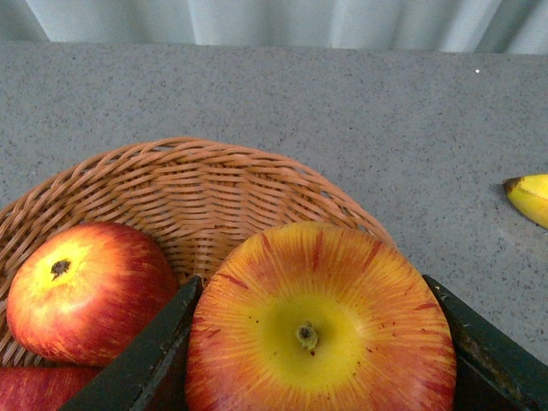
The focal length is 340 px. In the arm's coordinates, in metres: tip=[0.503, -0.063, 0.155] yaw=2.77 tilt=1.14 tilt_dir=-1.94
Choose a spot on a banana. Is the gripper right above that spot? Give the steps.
Banana: pixel (526, 192)
Where the gripper would land: (303, 282)
Offset right in the picture ≈ 0.168 m
Offset up in the picture ≈ 0.108 m
Picture right, in the arm's axes = (cos(yaw), sin(yaw)) = (cos(2.77), sin(2.77)) = (-0.932, 0.363)
Picture up, in the arm's axes = (-sin(yaw), cos(yaw)) = (-0.363, -0.932)
Move = offset right * picture right + offset up * picture up = 0.168 * (-0.932, 0.363) + 0.108 * (-0.363, -0.932) = (-0.196, -0.040) m
Target = tip + move = (0.503, -0.063) + (-0.196, -0.040) = (0.307, -0.103) m
Distance to move = sqrt((-0.196)^2 + (-0.040)^2) = 0.200 m
Lined up (within 0.02 m)? 0.200 >= 0.02, so no
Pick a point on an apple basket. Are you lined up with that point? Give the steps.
Apple basket: pixel (199, 194)
Where the gripper would land: (303, 282)
Offset right in the picture ≈ -0.055 m
Offset up in the picture ≈ 0.089 m
Picture right, in the arm's axes = (cos(yaw), sin(yaw)) = (cos(2.77), sin(2.77)) = (-0.932, 0.363)
Picture up, in the arm's axes = (-sin(yaw), cos(yaw)) = (-0.363, -0.932)
Move = offset right * picture right + offset up * picture up = -0.055 * (-0.932, 0.363) + 0.089 * (-0.363, -0.932) = (0.019, -0.103) m
Target = tip + move = (0.503, -0.063) + (0.019, -0.103) = (0.522, -0.166) m
Distance to move = sqrt(0.019^2 + (-0.103)^2) = 0.105 m
Lined up (within 0.02 m)? 0.105 >= 0.02, so no
